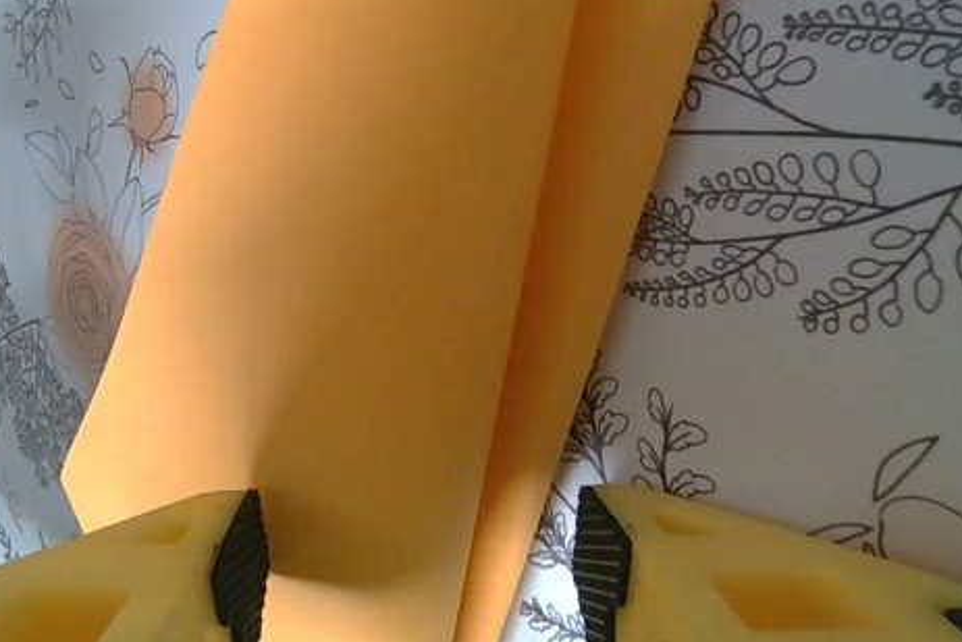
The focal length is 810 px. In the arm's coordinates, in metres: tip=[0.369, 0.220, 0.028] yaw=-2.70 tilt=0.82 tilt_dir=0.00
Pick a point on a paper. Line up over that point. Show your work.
Paper: at (312, 341)
Spot straight below the gripper: (423, 524)
Offset right in the image ≈ -0.009 m
Offset up in the image ≈ 0.022 m
Image right, in the arm's axes = (cos(yaw), sin(yaw)) = (cos(-2.70), sin(-2.70)) = (-0.904, -0.427)
Image up, in the arm's axes = (-sin(yaw), cos(yaw)) = (0.427, -0.904)
Move = offset right × image right + offset up × image up = -0.009 × (-0.904, -0.427) + 0.022 × (0.427, -0.904) = (0.018, -0.016) m
New position = tip + move = (0.369, 0.220) + (0.018, -0.016) = (0.387, 0.204) m
Distance to move = √(0.018² + (-0.016)²) = 0.024 m
Lined up before the move (within 0.02 m)? 0.024 ≥ 0.02, so no
